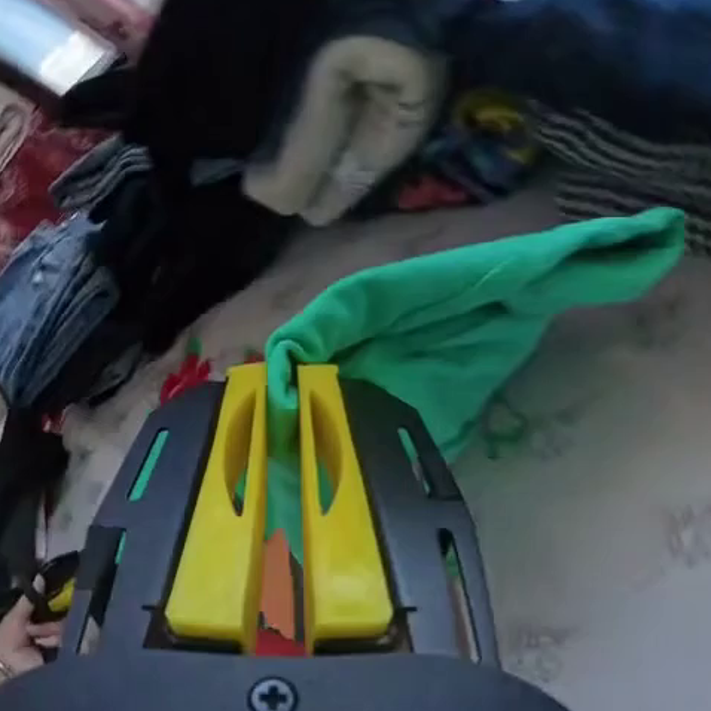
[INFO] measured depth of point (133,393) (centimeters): 74
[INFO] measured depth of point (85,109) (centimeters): 49
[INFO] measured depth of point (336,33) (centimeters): 29
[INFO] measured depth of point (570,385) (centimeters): 33
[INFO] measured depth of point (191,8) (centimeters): 26
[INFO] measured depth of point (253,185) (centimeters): 48
